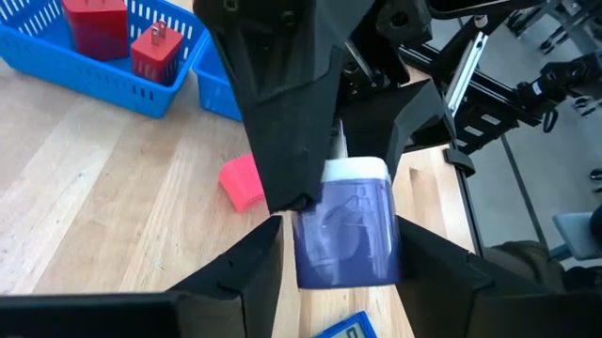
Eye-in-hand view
Prompt: Looking at this photo, what's the depth of the pale violet-blue plug adapter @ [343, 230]?
1) 133 mm
2) 83 mm
Response: 2

